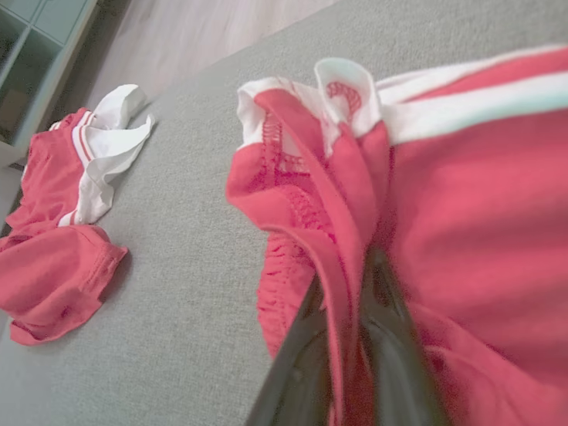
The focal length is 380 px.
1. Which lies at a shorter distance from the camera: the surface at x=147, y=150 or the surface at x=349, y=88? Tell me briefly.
I'd say the surface at x=349, y=88.
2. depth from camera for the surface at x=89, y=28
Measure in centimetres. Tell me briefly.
I'd say 219cm.
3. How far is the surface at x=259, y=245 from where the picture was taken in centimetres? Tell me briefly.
Around 21cm.
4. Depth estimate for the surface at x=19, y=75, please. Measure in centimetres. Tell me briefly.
Roughly 192cm from the viewpoint.
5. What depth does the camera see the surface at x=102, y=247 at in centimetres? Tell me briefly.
Looks like 30cm.
